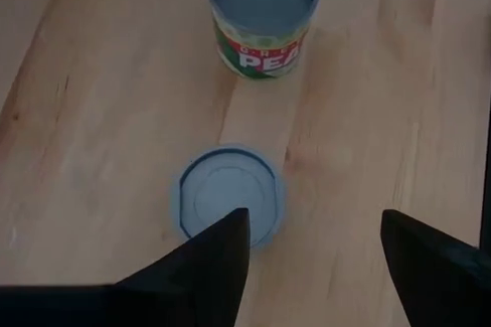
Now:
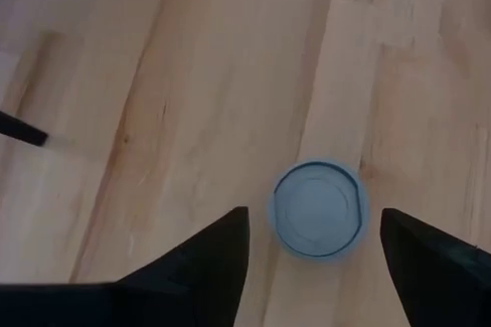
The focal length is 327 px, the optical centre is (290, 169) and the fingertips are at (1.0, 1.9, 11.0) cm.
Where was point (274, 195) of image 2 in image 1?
[180, 184]
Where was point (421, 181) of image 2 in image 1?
[349, 174]
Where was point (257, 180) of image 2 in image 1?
[168, 168]
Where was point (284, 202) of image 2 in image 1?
[192, 192]
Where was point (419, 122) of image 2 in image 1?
[351, 112]
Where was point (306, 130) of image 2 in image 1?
[229, 114]
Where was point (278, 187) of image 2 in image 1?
[186, 176]
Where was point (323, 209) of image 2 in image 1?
[236, 201]
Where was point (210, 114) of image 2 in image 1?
[120, 92]
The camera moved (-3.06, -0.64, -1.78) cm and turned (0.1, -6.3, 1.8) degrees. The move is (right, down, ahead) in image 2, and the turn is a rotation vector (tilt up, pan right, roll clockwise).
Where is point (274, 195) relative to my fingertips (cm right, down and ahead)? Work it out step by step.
Same point in image 1: (180, 184)
Lens distortion: small
Corrected for the turn = (180, 184) rotated by (-0.1, 6.3, -1.8) degrees = (219, 187)
Parallax in x = 219 - 274 = -55 px
Pixels from centre = 219 - 290 = -71 px
Depth = (focal length * move right - pixels from centre * move ahead) / parallax = (327 * (-3.06) - (-71) * (-1.78)) / (-55) = (-1000.62 - 126.38) / (-55) = -1127 / (-55) = 20.5 cm
Right of the camera = (x - centre x) * depth / focal length = (274 - 290) * 20.5 / 327 = -1.0 cm
Down from the camera = (y - centre y) * depth / focal length = (195 - 169) * 20.5 / 327 = 1.6 cm
From the fingertips = (right, down, depth) - fingertips = (-1.0, 1.6, 20.5) - (1.0, 1.9, 11.0) = (-2.0, -0.3, 9.5) cm
Between the fingers? no
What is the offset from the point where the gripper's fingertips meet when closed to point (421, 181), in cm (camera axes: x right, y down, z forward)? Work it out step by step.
Same point in image 1: (349, 174)
Lens distortion: small
Corrected for the turn = (349, 174) rotated by (-0.1, 6.3, -1.8) degrees = (387, 172)
Parallax in x = 387 - 421 = -34 px
Pixels from centre = 387 - 290 = 97 px
Depth = (focal length * move right - pixels from centre * move ahead) / parallax = (327 * (-3.06) - 97 * (-1.78)) / (-34) = (-1000.62 - (-172.66)) / (-34) = -827.96 / (-34) = 24.4 cm
Right of the camera = (x - centre x) * depth / focal length = (421 - 290) * 24.4 / 327 = 9.8 cm
Down from the camera = (y - centre y) * depth / focal length = (181 - 169) * 24.4 / 327 = 0.9 cm
From the fingertips = (right, down, depth) - fingertips = (9.8, 0.9, 24.4) - (1.0, 1.9, 11.0) = (8.8, -1.0, 13.4) cm
Between the fingers? no
